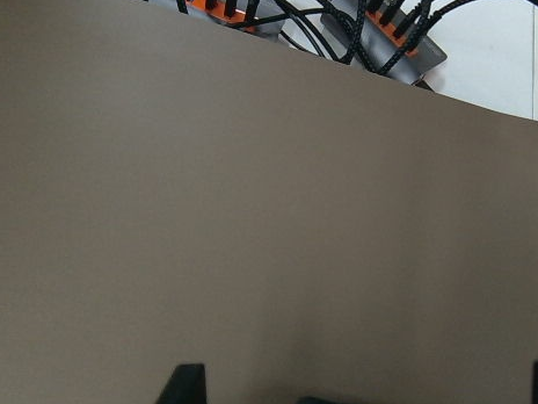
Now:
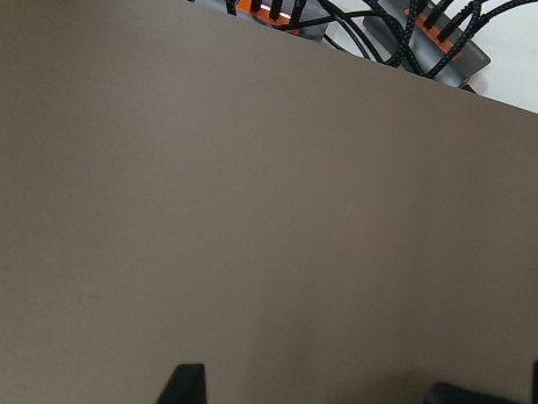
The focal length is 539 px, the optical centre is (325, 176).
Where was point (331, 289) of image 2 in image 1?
[273, 282]
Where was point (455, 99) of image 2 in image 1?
[402, 94]
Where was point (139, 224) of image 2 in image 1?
[82, 220]
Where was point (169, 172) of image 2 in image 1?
[114, 169]
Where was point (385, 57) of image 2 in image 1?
[340, 54]
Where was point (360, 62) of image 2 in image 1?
[308, 58]
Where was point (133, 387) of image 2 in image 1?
[73, 380]
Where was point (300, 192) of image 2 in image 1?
[245, 187]
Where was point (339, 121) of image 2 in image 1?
[286, 117]
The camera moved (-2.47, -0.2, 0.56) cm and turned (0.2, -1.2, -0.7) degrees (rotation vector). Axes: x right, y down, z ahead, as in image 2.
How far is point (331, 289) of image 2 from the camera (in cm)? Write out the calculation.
Same point in image 1: (273, 282)
Lens distortion: small
Without the rotation = (273, 282) rotated by (-0.2, 1.2, 0.7) degrees = (283, 283)
Disparity in x = 283 - 331 = -48 px
Pixels from centre = 283 - 325 = -42 px
Depth = (focal length × move right - pixels from centre × move ahead) / disparity = (539 × (-2.47) - (-42) × 0.56) / (-48) = (-1331.33 - (-23.52)) / (-48) = -1307.81 / (-48) = 27.2 cm
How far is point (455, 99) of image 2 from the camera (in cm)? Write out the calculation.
Same point in image 1: (402, 94)
Lens distortion: small
Without the rotation = (402, 94) rotated by (-0.2, 1.2, 0.7) degrees = (415, 97)
Disparity in x = 415 - 455 = -40 px
Pixels from centre = 415 - 325 = 90 px
Depth = (focal length × move right - pixels from centre × move ahead) / disparity = (539 × (-2.47) - 90 × 0.56) / (-40) = (-1331.33 - 50.4) / (-40) = -1381.73 / (-40) = 34.5 cm
